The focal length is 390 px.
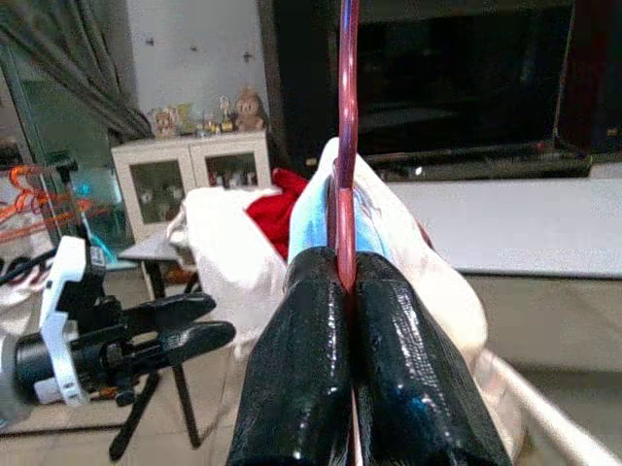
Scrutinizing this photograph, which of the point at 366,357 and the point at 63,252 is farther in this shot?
the point at 63,252

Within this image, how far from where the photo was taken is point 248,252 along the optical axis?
0.890m

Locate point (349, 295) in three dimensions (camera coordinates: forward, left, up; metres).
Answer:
(0.078, -0.008, -0.013)

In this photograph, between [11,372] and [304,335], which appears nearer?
[304,335]

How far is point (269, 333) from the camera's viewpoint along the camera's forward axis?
6.6 centimetres

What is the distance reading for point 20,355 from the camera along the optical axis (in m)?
0.261

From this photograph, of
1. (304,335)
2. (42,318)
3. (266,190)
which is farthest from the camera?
(266,190)

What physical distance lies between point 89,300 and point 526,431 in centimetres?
46.7

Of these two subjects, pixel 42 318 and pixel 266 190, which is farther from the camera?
pixel 266 190

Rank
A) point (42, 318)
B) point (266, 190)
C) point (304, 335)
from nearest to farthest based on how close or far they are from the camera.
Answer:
point (304, 335) → point (42, 318) → point (266, 190)

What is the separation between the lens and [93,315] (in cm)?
26.0

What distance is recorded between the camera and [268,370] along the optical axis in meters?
0.060

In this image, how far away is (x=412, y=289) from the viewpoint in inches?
2.92

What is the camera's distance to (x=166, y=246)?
111.6 cm

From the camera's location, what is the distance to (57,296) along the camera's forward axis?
0.802 ft

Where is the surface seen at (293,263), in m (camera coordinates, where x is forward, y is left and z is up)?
(0.088, 0.004, -0.007)

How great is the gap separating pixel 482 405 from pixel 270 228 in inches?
34.40

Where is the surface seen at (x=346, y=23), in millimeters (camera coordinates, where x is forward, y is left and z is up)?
(85, -8, 46)

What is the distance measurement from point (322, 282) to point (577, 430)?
43.3 cm

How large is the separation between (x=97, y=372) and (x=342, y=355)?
25.9 cm

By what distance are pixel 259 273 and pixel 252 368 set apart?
828mm

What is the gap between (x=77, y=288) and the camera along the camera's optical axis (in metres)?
0.248

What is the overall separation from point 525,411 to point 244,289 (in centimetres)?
59.2
